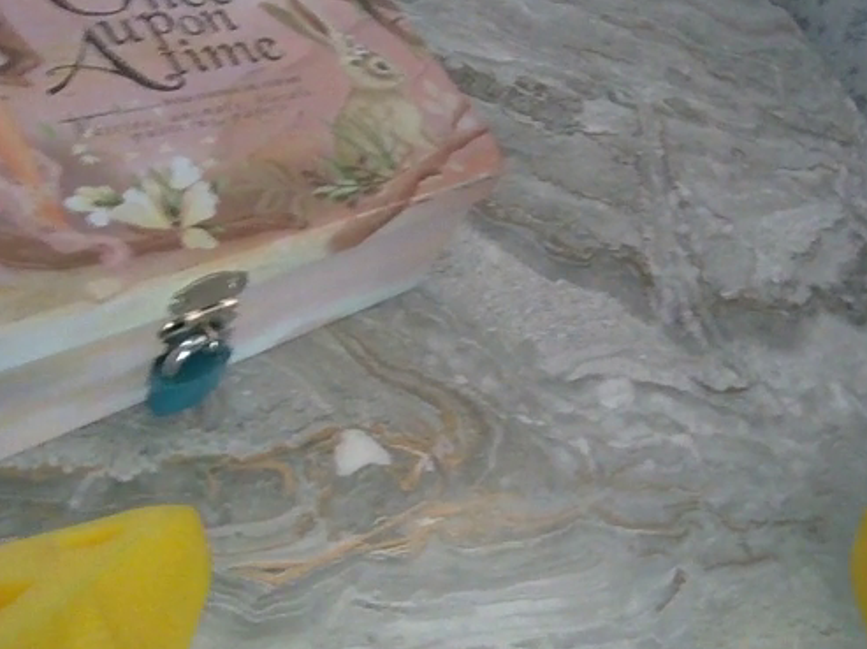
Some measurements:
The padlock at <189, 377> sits 21.7 centimetres from the camera.
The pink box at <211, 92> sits 21.7 centimetres from the camera.
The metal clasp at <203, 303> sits 19.5 centimetres from the camera.
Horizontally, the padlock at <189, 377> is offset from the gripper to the left.
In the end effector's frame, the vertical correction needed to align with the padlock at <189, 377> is 4.8 centimetres down.
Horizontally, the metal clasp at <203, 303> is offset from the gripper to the left.
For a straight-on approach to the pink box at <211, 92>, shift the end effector 10.0 centimetres left and 3.3 centimetres up.
